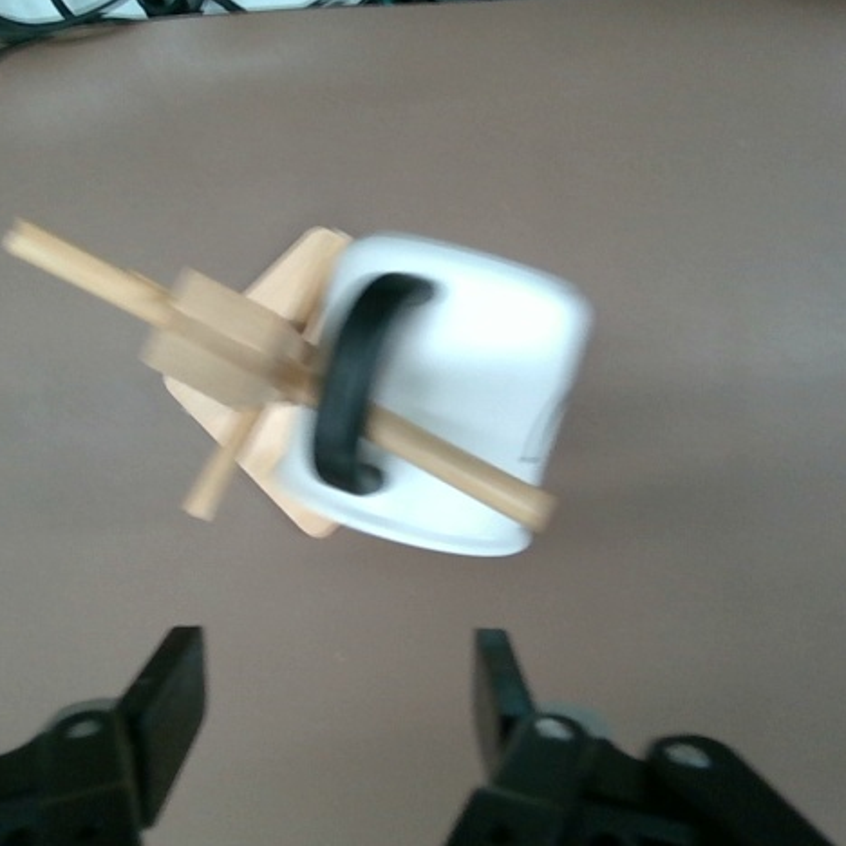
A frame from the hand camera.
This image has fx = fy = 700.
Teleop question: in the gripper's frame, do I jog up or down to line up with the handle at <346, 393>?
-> up
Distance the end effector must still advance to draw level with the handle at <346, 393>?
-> 1.7 cm
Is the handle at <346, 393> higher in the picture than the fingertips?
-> yes
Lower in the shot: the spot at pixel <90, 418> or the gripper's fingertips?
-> the gripper's fingertips
